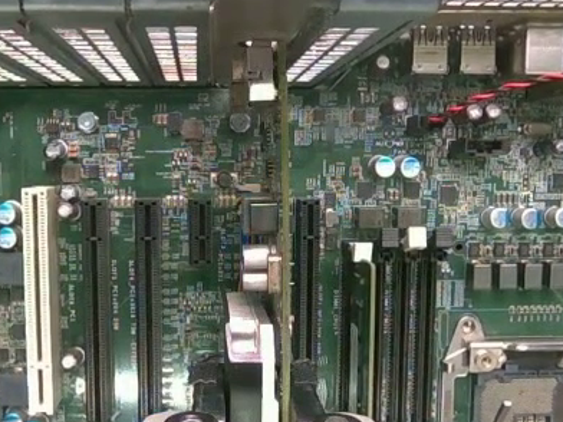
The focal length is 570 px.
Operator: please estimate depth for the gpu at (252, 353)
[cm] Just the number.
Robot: 13.8
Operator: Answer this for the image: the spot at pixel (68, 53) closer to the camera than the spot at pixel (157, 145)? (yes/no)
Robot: Yes.
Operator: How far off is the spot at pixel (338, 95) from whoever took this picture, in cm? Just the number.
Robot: 22.4
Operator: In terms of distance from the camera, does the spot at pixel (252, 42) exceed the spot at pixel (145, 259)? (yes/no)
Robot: No.
